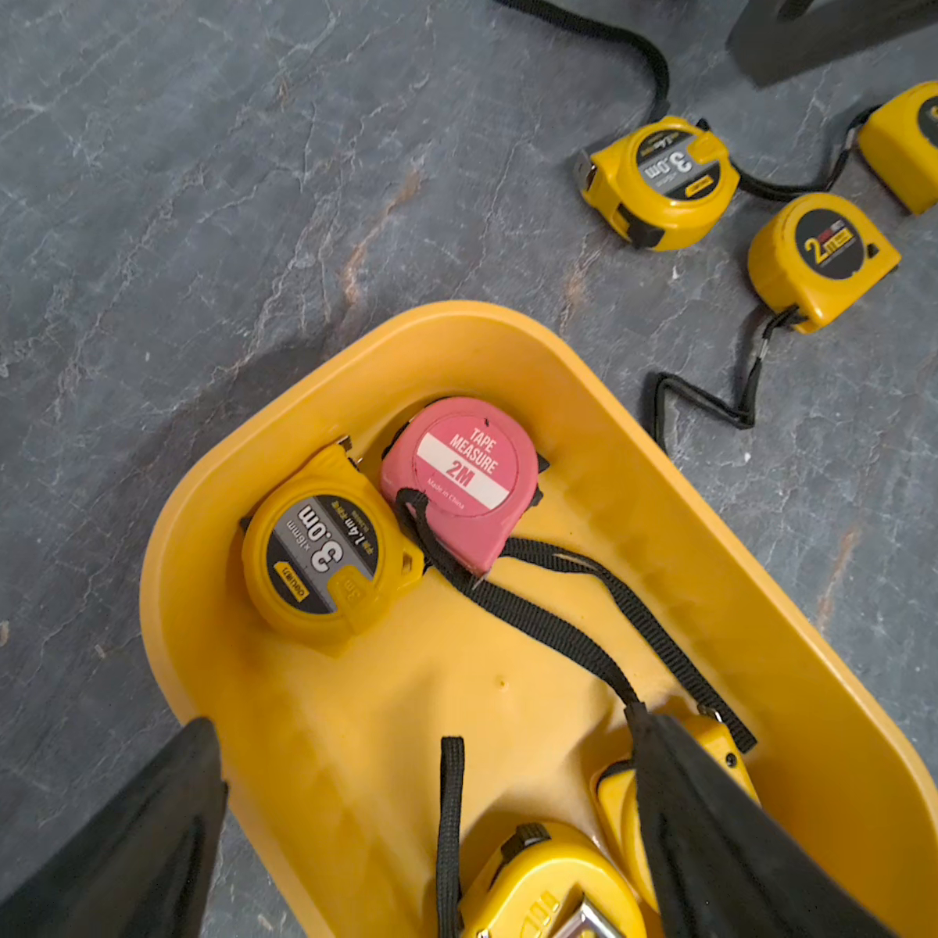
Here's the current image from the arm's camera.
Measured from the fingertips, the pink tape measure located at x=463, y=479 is 11.9 centimeters away.
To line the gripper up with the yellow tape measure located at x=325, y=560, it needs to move 3.4 centimeters left.
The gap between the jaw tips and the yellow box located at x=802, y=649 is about 13.8 centimeters.
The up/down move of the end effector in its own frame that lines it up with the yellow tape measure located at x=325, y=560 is 2.8 centimeters down.
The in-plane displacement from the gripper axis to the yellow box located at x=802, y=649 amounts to 11.9 centimeters right and 3.8 centimeters down.
